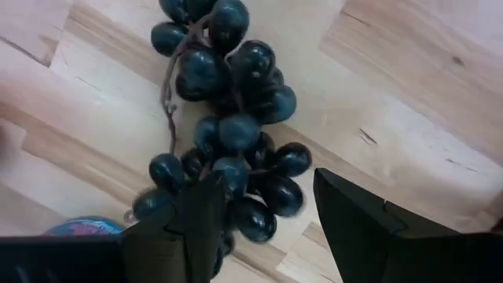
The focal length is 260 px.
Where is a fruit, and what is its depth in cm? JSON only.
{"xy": [229, 22], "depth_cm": 10.3}
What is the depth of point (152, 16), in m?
0.139
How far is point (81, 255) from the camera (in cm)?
3.4
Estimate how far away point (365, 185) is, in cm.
15.3
